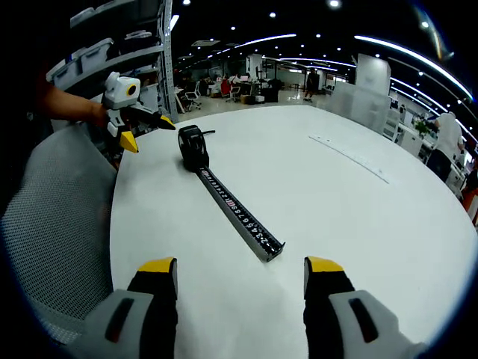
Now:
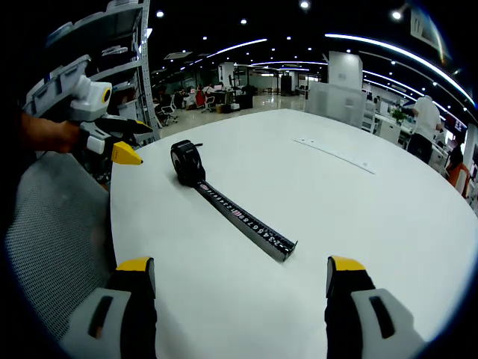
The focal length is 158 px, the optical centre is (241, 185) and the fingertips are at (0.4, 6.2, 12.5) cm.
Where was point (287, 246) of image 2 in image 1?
[274, 245]
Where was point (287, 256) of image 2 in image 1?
[271, 256]
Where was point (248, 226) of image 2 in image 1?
[238, 219]
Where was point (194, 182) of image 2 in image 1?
[196, 168]
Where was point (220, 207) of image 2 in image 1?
[216, 195]
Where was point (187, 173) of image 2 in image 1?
[189, 157]
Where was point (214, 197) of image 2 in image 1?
[213, 184]
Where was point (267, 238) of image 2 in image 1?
[255, 234]
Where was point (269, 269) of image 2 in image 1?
[253, 267]
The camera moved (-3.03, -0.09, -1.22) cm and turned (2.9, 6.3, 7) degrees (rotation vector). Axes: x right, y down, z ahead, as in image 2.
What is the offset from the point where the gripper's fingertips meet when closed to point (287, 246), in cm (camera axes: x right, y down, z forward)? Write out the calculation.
Match in image 1: (274, 245)
Lens distortion: small
Corrected for the turn = (274, 245) rotated by (-2.9, -6.3, -7) degrees = (264, 250)
Shift in x = 264 − 287 = -23 px
Pixels from centre = 264 − 241 = 23 px
Depth = (focal length × move right − pixels from centre × move ahead) / shift = (158 × (-3.03) − 23 × (-1.22)) / (-23) = (-478.74 − (-28.06)) / (-23) = -450.68 / (-23) = 19.6 cm
Right of the camera ≈ 6.2 cm
Down from the camera ≈ 8.2 cm
Offset = (right, down, depth) − fingertips = (6.2, 8.2, 19.6) − (0.4, 6.2, 12.5) = (5.8, 2.0, 7.1) cm
Would the fingertips close on that exact spot? no
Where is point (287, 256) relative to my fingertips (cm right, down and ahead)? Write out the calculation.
Match in image 1: (271, 256)
Lens distortion: small
Corrected for the turn = (271, 256) rotated by (-2.9, -6.3, -7) degrees = (263, 261)
Shift in x = 263 − 287 = -24 px
Pixels from centre = 263 − 241 = 22 px
Depth = (focal length × move right − pixels from centre × move ahead) / shift = (158 × (-3.03) − 22 × (-1.22)) / (-24) = (-478.74 − (-26.84)) / (-24) = -451.9 / (-24) = 18.8 cm
Right of the camera ≈ 6.0 cm
Down from the camera ≈ 9.3 cm
Offset = (right, down, depth) − fingertips = (6.0, 9.3, 18.8) − (0.4, 6.2, 12.5) = (5.6, 3.1, 6.3) cm
Would the fingertips close on that exact spot? no
